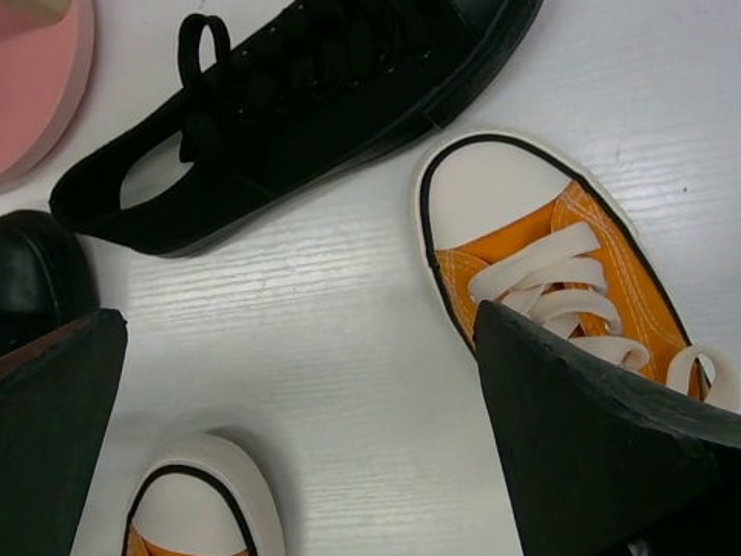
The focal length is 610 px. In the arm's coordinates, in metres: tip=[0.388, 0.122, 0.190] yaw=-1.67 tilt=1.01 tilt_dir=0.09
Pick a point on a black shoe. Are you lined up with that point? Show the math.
Black shoe: pixel (389, 47)
Where the gripper would land if it went straight down: (404, 312)
Gap right in the image ≈ 0.006 m (measured in the arm's xy plane; from this camera angle, the point appears left of the landing spot)
Gap up in the image ≈ 0.114 m
Image right, in the arm's axes = (cos(yaw), sin(yaw)) = (cos(-1.67), sin(-1.67)) = (-0.099, -0.995)
Image up, in the arm's axes = (-sin(yaw), cos(yaw)) = (0.995, -0.099)
Move = gap right × image right + gap up × image up = 0.006 × (-0.099, -0.995) + 0.114 × (0.995, -0.099) = (0.113, -0.017) m
New position = tip + move = (0.388, 0.122) + (0.113, -0.017) = (0.501, 0.105) m
Distance to move = √(0.113² + (-0.017)²) = 0.114 m
Lined up (within 0.02 m)? 0.114 ≥ 0.02, so no
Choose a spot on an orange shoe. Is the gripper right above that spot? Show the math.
Orange shoe: pixel (204, 545)
Where the gripper would land if it went straight down: (404, 312)
Gap right in the image ≈ -0.088 m
Gap up in the image ≈ -0.105 m
Image right, in the arm's axes = (cos(yaw), sin(yaw)) = (cos(-1.67), sin(-1.67)) = (-0.099, -0.995)
Image up, in the arm's axes = (-sin(yaw), cos(yaw)) = (0.995, -0.099)
Move = gap right × image right + gap up × image up = -0.088 × (-0.099, -0.995) + (-0.105) × (0.995, -0.099) = (-0.096, 0.098) m
New position = tip + move = (0.388, 0.122) + (-0.096, 0.098) = (0.292, 0.220) m
Distance to move = √((-0.096)² + 0.098²) = 0.137 m
Lined up (within 0.02 m)? 0.137 ≥ 0.02, so no
